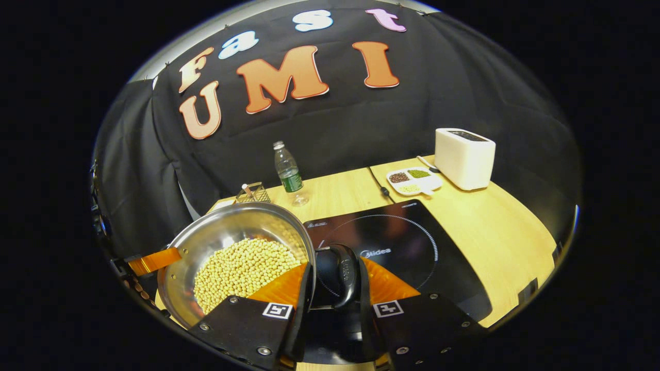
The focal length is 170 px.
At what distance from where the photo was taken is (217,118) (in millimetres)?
539

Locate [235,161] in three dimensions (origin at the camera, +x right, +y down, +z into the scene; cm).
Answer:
(-44.2, -14.9, 66.4)

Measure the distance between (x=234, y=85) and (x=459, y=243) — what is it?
93.3cm

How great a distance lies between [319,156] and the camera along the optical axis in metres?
0.674

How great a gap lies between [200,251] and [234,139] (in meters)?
0.582

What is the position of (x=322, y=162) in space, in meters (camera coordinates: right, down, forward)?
(-0.036, -0.131, 0.688)

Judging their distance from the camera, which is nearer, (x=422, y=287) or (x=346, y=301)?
(x=346, y=301)

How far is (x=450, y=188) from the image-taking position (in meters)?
0.374

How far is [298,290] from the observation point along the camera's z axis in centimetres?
8.7

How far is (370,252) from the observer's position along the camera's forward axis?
0.750 feet

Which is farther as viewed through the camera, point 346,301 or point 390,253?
point 390,253

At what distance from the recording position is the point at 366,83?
509mm

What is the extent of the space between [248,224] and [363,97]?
623 millimetres

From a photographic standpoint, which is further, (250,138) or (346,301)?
(250,138)

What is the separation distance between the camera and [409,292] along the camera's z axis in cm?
7.5

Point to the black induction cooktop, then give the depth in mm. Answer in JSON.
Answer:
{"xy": [412, 248], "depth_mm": 213}

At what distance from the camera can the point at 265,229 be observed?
23.9cm

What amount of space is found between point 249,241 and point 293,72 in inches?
25.94
